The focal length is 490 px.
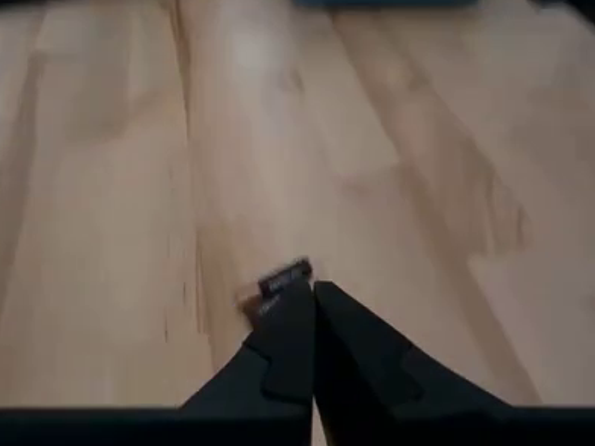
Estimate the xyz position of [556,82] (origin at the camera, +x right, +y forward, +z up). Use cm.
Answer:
(18.6, 36.6, 10.1)

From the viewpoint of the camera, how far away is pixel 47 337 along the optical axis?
24.4cm

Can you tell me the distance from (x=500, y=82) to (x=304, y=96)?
14.4 centimetres

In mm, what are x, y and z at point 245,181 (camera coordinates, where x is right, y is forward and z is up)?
(-34, 314, 27)

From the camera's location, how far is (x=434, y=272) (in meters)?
0.26

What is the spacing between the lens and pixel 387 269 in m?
0.26

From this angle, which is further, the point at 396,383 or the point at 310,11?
the point at 310,11

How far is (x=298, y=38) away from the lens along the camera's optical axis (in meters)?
0.43

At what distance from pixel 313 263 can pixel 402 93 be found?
16.8 centimetres

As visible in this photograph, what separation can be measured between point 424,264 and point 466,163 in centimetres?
8.7

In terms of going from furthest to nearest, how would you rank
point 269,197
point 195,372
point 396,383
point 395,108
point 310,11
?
point 310,11 → point 395,108 → point 269,197 → point 195,372 → point 396,383

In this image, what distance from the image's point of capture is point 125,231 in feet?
0.95

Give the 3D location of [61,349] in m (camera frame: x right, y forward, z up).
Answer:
(-0.119, 0.240, -0.064)

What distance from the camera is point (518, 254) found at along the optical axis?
0.27 metres

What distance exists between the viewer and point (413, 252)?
0.887 ft

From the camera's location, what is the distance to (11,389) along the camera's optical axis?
8.91 inches

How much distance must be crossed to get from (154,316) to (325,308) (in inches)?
7.20

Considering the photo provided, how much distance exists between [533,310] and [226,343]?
14.9 cm

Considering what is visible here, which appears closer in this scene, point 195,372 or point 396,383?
point 396,383

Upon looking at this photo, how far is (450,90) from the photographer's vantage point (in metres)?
0.37

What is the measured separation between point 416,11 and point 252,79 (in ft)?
0.56

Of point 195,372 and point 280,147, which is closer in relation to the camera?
point 195,372

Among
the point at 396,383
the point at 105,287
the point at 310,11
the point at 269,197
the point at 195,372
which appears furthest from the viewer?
the point at 310,11
